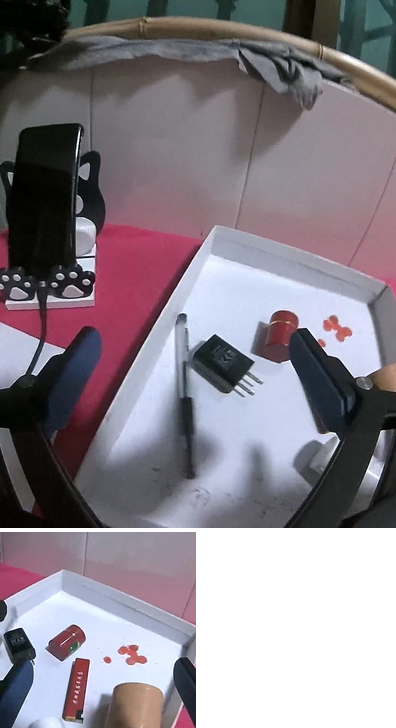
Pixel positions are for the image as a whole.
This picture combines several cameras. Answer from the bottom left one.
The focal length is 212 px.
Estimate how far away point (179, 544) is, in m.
0.304
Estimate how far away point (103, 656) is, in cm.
26.8
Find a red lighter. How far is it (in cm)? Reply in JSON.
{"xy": [76, 689], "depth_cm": 20.8}
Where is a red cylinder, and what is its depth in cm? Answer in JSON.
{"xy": [67, 642], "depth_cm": 24.6}
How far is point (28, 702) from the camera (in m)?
0.198
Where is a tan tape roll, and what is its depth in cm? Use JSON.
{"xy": [136, 708], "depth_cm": 16.2}
